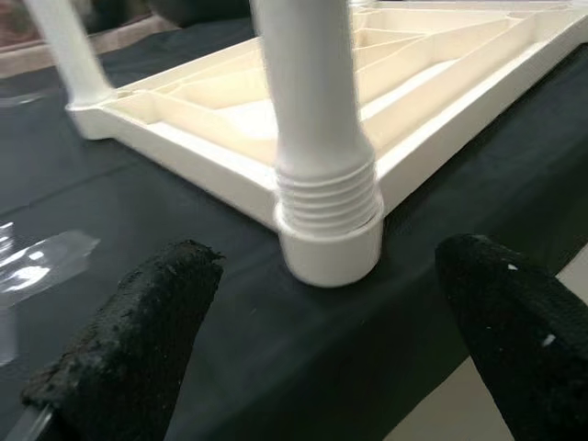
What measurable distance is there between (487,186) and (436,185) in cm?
3.0

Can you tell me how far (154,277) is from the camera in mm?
74

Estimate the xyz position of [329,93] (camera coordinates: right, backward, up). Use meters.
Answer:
(0.011, -0.129, 0.044)

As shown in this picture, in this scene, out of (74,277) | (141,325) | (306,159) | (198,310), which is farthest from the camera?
(74,277)

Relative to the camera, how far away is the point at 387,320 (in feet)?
0.59

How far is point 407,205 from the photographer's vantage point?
0.719 ft

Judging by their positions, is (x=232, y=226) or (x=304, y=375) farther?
(x=232, y=226)

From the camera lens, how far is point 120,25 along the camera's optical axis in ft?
3.05

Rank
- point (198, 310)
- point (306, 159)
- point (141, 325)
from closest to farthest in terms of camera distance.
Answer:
point (141, 325) → point (198, 310) → point (306, 159)

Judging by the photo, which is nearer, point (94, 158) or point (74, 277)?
point (74, 277)

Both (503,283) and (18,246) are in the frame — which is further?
(18,246)

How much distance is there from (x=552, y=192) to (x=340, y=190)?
6.43 inches

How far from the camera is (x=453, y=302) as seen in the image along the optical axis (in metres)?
0.10

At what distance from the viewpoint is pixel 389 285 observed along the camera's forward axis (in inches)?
7.32

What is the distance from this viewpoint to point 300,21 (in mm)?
116

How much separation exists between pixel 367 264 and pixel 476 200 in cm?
9.0

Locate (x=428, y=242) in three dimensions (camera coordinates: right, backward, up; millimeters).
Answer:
(70, -199, -11)

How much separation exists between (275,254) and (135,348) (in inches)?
5.93

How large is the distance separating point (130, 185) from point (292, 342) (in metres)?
0.21

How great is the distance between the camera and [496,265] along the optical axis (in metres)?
0.08

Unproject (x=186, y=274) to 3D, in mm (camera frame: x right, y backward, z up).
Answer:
(-24, -83, -12)

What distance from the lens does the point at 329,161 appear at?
14.1 centimetres

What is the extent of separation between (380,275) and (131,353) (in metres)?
0.15
